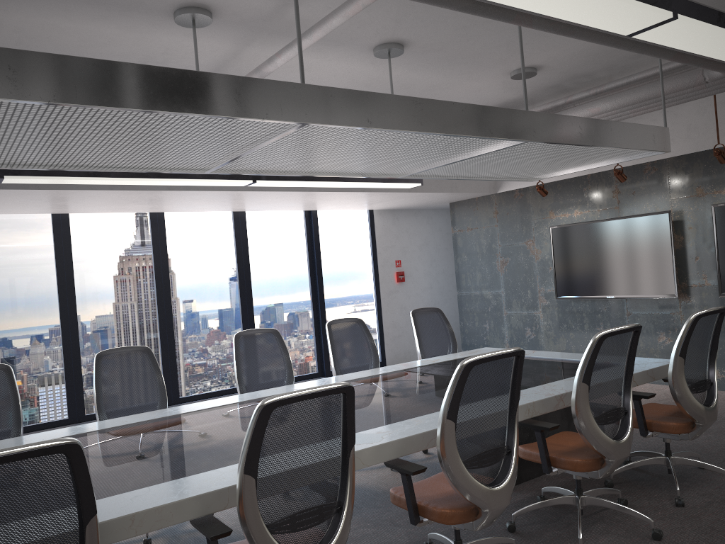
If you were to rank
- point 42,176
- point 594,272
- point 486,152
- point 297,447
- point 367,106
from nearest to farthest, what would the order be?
point 297,447 → point 367,106 → point 486,152 → point 42,176 → point 594,272

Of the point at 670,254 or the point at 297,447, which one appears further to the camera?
the point at 670,254

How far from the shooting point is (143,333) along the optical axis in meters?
8.01

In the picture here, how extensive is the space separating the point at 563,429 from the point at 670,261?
10.4 ft

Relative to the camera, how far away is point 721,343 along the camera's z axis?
6592mm

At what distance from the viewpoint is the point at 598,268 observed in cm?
759

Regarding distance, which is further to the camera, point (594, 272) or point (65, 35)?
point (594, 272)

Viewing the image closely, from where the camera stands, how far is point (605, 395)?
3.47 m

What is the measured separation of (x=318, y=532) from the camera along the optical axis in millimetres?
2382

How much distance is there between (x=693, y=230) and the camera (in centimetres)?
675

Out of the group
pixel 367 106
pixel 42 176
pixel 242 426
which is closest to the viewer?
pixel 367 106

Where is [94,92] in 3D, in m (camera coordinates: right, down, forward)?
(-1.06, -0.71, 2.49)

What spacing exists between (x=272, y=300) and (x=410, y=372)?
452 cm

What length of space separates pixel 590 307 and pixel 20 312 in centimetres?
682

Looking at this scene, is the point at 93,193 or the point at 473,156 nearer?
the point at 473,156

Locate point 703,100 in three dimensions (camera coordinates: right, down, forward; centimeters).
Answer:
(357, -179, 658)

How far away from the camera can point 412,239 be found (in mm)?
10484

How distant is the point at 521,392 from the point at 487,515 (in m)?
1.15

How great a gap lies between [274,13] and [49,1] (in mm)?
1378

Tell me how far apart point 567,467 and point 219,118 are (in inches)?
99.6

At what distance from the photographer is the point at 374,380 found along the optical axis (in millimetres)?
4668

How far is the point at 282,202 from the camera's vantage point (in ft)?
26.2

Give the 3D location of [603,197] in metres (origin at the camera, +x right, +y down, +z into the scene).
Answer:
(2.92, -0.90, 7.61)
